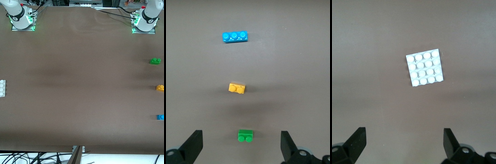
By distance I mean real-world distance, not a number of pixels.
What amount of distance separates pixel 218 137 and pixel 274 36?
1.672 ft

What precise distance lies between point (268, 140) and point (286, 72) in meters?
0.325

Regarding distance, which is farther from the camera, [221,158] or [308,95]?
[221,158]

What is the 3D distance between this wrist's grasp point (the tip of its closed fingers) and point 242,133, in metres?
0.438

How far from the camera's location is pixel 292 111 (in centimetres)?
58.4

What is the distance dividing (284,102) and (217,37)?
39.5 cm

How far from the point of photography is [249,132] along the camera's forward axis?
1.915ft

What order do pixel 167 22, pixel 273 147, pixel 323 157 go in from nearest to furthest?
pixel 323 157 → pixel 167 22 → pixel 273 147

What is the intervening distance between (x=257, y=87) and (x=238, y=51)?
0.170 meters

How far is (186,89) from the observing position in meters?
0.579

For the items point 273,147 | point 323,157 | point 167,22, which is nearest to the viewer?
point 323,157

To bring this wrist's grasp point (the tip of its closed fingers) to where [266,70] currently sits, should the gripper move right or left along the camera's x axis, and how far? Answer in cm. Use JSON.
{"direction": "right", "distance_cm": 8.7}

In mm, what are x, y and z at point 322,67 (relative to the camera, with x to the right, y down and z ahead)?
(316, -63, 554)

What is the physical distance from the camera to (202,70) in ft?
1.859

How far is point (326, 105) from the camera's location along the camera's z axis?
57.7cm

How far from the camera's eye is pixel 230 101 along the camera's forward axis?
0.583 m

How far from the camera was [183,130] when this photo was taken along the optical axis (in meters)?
0.607

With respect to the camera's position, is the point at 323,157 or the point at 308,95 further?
the point at 308,95

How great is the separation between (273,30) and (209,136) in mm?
544

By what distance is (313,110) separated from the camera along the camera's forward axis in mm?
581

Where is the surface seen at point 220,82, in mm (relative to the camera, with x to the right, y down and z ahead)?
(-116, 2, 572)

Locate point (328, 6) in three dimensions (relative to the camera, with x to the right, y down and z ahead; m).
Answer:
(0.321, -0.300, 0.520)

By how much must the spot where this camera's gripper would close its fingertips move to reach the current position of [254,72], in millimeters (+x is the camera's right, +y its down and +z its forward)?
(35, -104, 399)

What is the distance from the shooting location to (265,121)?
0.593m

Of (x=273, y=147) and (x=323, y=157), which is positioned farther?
(x=273, y=147)

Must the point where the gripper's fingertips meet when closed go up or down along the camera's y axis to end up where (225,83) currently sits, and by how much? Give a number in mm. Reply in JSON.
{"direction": "up", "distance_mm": 59}

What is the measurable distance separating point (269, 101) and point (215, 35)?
0.358m
